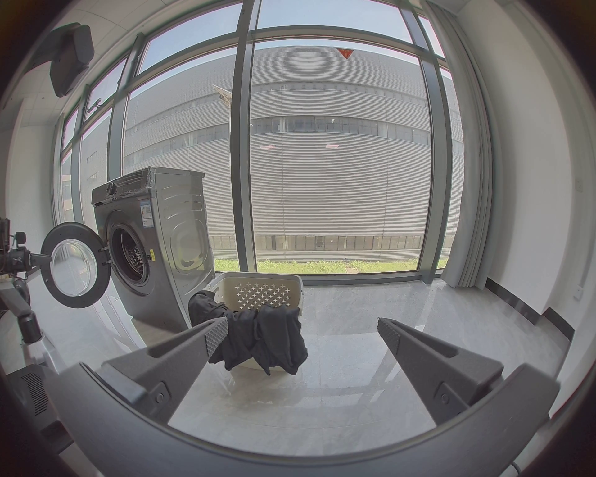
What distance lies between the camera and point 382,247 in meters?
1.20

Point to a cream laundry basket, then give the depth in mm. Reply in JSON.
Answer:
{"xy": [258, 292], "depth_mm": 734}

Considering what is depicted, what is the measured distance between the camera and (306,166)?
3.404 feet

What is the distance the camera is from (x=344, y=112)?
3.002 feet

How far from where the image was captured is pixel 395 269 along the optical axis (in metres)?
1.26

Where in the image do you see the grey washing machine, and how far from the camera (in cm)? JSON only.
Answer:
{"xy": [155, 243], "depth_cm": 53.6}

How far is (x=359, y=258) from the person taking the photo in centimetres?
123.2

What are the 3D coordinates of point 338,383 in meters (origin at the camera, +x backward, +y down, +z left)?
(-0.507, 0.591, -0.155)

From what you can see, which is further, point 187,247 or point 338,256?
point 338,256

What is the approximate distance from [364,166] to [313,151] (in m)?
0.36

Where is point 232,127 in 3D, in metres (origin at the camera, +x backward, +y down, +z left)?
(-0.871, -0.716, 0.439)

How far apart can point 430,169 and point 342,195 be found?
0.78 metres

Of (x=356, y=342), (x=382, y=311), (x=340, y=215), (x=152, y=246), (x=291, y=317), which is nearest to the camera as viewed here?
(x=291, y=317)

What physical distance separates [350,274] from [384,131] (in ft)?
3.71

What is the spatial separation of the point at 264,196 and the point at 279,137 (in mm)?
424

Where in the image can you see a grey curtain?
(481, 186)

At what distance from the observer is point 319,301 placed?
3.504 feet

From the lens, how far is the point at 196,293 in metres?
0.52

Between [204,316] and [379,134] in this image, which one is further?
[379,134]

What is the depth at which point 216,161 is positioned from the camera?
1.03 m
